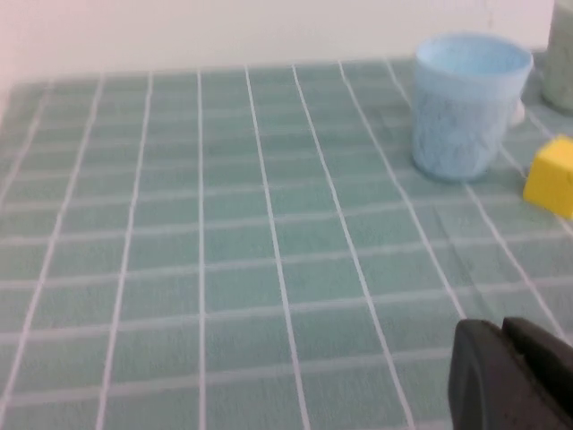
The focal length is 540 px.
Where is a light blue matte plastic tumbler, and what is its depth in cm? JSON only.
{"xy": [470, 102], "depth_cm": 36.0}
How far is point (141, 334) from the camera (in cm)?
30.0
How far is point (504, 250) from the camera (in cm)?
35.0
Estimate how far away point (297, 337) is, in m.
0.297
